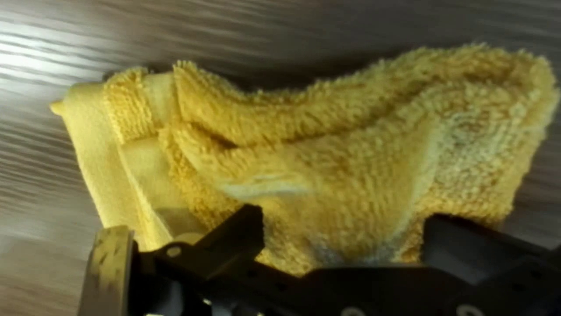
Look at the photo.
Question: how about the point at (249, 124), is it farther than 7 centimetres from the camera
A. No
B. Yes
Answer: B. Yes

Question: Next, the distance between the point at (385, 140) and the point at (372, 153). Use cm.
Answer: 0.6 centimetres

Question: Estimate how far from the lens the point at (218, 165) is.
A. 12.0 centimetres
B. 5.8 centimetres
Answer: A. 12.0 centimetres

Question: Less than 8 centimetres from the camera: is that where the point at (221, 17) is?
A. Yes
B. No
Answer: B. No

Question: camera to the point at (385, 140) distance pls
A. 6.9 centimetres
B. 24.5 centimetres
C. 16.1 centimetres
D. 10.5 centimetres
Answer: D. 10.5 centimetres

Question: depth from camera for the point at (160, 53)
A. 21.7 centimetres
B. 4.2 centimetres
C. 12.6 centimetres
D. 7.3 centimetres
Answer: C. 12.6 centimetres

